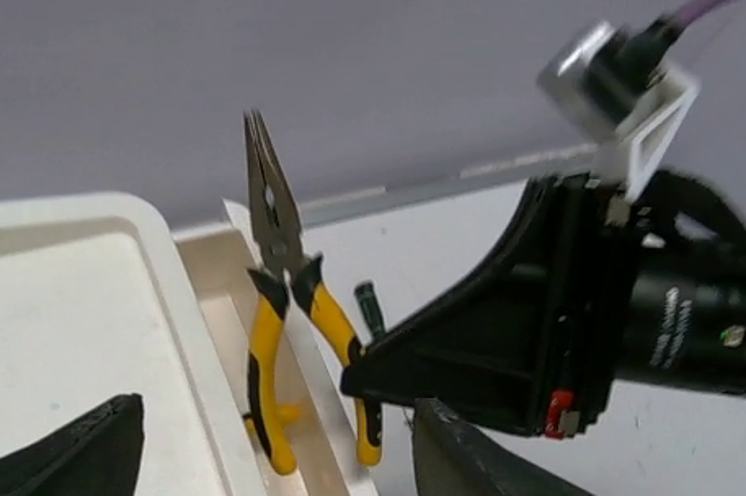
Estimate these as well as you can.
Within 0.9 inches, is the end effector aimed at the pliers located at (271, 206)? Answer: No.
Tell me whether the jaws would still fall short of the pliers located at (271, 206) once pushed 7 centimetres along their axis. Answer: Yes.
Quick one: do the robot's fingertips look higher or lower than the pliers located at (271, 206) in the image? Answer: Lower.
